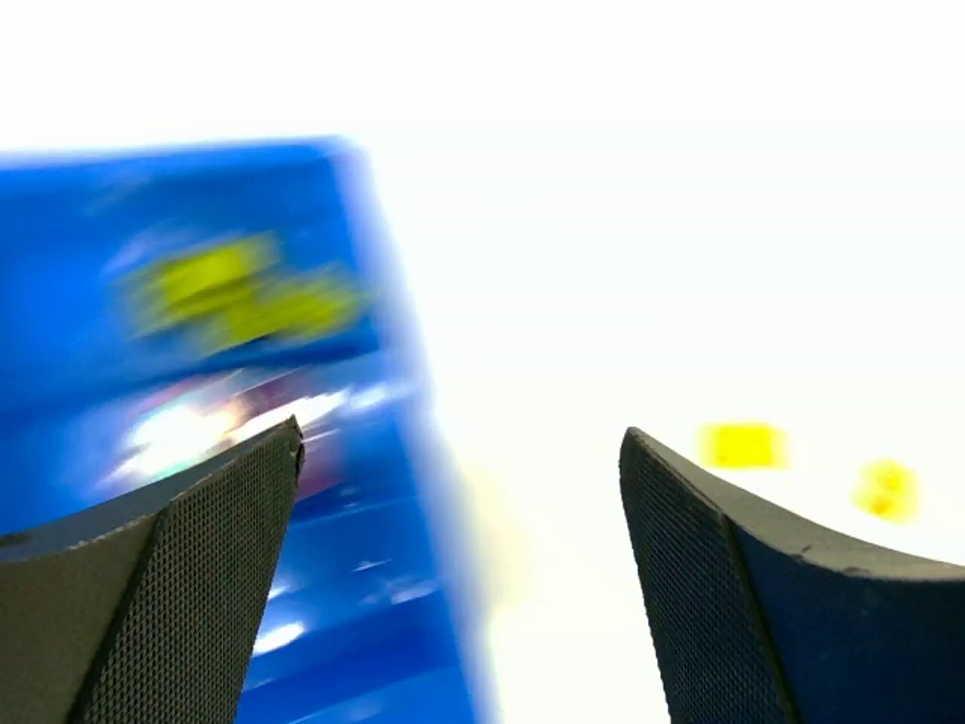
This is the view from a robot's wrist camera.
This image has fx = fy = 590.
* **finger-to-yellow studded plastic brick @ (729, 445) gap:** 336 millimeters
